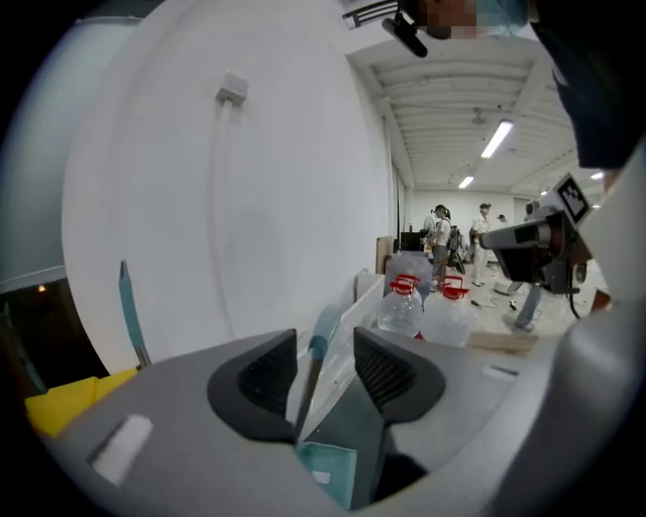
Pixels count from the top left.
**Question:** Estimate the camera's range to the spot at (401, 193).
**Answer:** 395.1cm.

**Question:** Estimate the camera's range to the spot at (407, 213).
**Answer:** 477.6cm.

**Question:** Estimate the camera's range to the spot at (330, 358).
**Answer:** 46.0cm.

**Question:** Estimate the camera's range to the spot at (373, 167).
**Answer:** 126.9cm.

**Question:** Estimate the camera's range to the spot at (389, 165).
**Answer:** 172.2cm.

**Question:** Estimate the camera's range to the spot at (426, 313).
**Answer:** 67.0cm.

